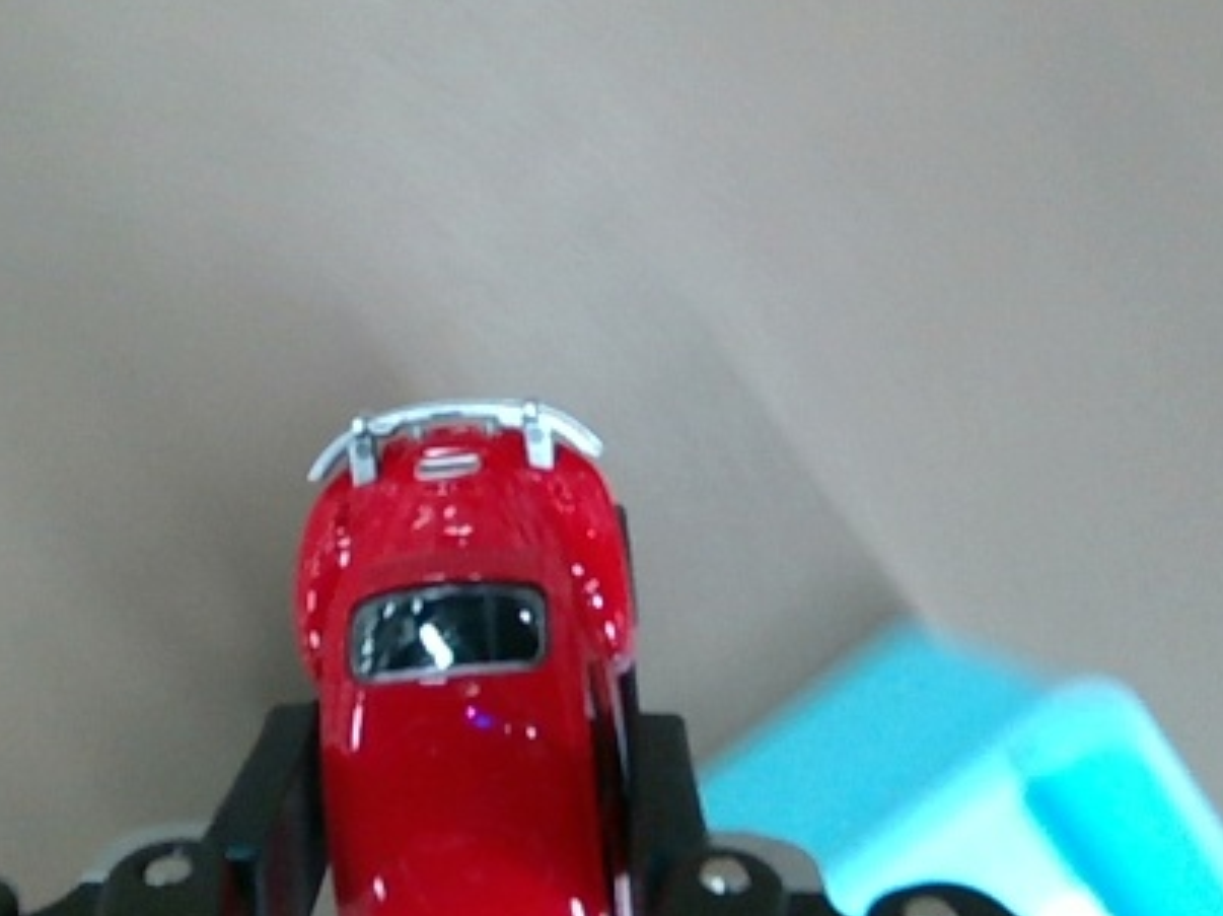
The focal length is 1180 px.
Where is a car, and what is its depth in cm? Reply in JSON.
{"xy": [463, 570], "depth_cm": 14.6}
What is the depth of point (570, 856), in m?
0.140
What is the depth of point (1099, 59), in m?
0.350
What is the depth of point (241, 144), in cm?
32.7
